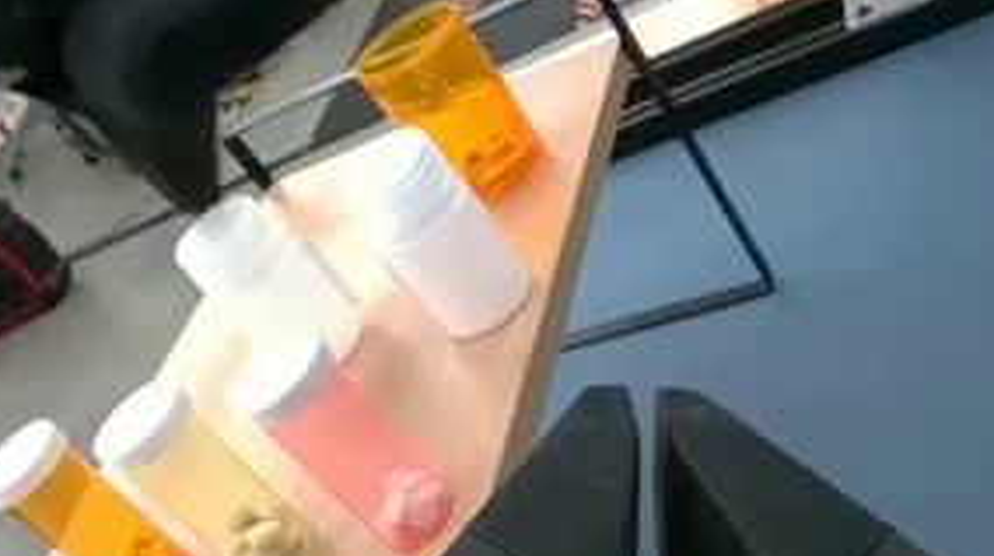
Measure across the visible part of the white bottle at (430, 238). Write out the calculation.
Physical span ≈ 3.2 cm
Edges: (394, 269), (478, 200)
Apparent span = √((478 − 394)² + (269 − 200)²) = 109 px
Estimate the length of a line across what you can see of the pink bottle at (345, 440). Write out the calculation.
Physical span ≈ 2.3 cm
Edges: (315, 476), (377, 405)
Apparent span = √((377 − 315)² + (476 − 405)²) = 94 px
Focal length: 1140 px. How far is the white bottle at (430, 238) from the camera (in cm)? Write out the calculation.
Distance from the camera = focal length × physical span / apparent span = 1140 × 3.2 / 109 = 33.5 cm
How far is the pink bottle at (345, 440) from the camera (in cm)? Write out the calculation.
Distance from the camera = focal length × physical span / apparent span = 1140 × 2.3 / 94 = 27.9 cm
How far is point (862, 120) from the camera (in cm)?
58.4
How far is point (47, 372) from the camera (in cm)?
311.2
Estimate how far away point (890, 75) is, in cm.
60.2
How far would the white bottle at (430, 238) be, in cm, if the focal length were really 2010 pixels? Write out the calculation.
Distance from the camera = focal length × physical span / apparent span = 2010 × 3.2 / 109 = 59.0 cm
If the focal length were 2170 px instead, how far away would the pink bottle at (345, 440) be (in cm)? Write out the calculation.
Distance from the camera = focal length × physical span / apparent span = 2170 × 2.3 / 94 = 53.1 cm
